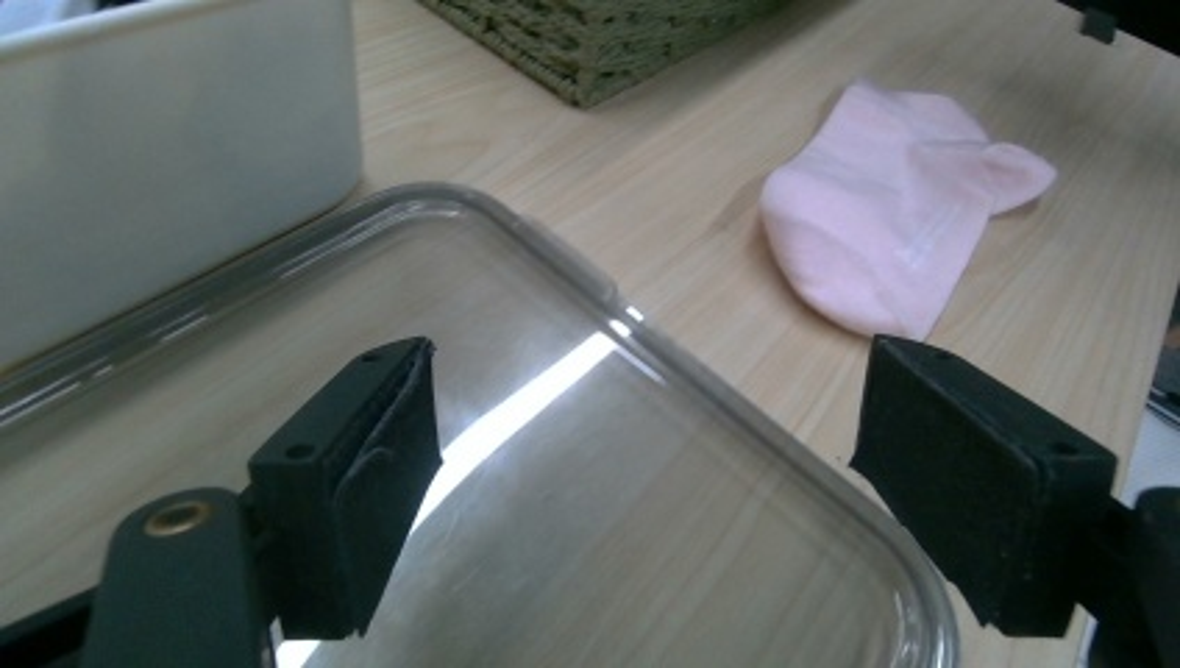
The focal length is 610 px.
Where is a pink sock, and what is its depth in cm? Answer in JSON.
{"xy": [891, 210], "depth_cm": 24.4}
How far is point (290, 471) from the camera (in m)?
0.064
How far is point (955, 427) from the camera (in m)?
0.076
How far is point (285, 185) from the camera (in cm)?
17.0
